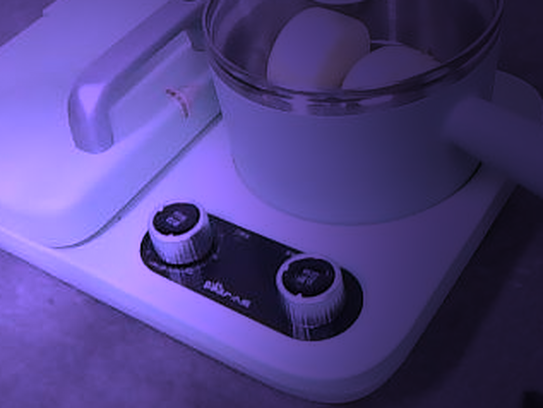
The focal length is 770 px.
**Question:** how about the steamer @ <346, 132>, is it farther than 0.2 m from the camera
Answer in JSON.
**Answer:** {"result": true}

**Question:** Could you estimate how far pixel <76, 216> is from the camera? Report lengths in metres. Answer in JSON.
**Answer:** {"result_m": 0.429}

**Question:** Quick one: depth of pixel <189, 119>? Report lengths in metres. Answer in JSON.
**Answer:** {"result_m": 0.481}

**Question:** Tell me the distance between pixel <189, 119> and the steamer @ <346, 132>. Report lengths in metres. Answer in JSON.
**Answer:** {"result_m": 0.138}

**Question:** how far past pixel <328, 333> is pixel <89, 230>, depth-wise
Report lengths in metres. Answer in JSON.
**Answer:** {"result_m": 0.064}

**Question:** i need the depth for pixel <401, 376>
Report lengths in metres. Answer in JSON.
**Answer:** {"result_m": 0.415}

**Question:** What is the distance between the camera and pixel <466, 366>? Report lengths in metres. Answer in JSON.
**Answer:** {"result_m": 0.415}

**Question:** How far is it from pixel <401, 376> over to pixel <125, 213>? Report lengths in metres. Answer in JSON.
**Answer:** {"result_m": 0.183}

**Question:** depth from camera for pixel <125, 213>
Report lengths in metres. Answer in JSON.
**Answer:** {"result_m": 0.453}

